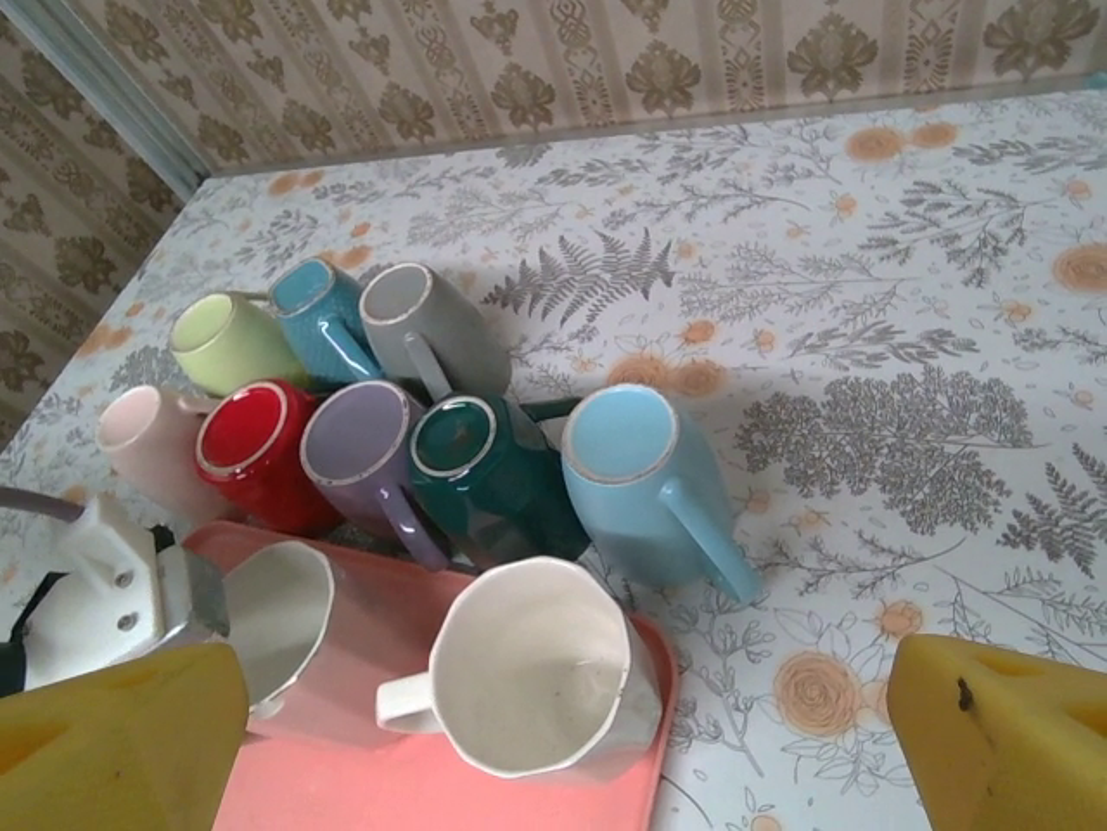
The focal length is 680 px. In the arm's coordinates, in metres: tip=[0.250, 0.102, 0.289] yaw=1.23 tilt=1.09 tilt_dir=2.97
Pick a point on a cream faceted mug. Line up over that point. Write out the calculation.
Cream faceted mug: pixel (528, 665)
Going straight down, the gripper lands at: (752, 829)
Offset right in the image ≈ -0.087 m
Offset up in the image ≈ 0.067 m
Image right, in the arm's axes = (cos(yaw), sin(yaw)) = (cos(1.23), sin(1.23)) = (0.334, 0.942)
Image up, in the arm's axes = (-sin(yaw), cos(yaw)) = (-0.942, 0.334)
Move = offset right × image right + offset up × image up = -0.087 × (0.334, 0.942) + 0.067 × (-0.942, 0.334) = (-0.092, -0.060) m
Target = tip + move = (0.250, 0.102) + (-0.092, -0.060) = (0.158, 0.042) m
Length of the move = √((-0.092)² + (-0.060)²) = 0.110 m
Lined up before moving (within 0.02 m)? 0.110 ≥ 0.02, so no
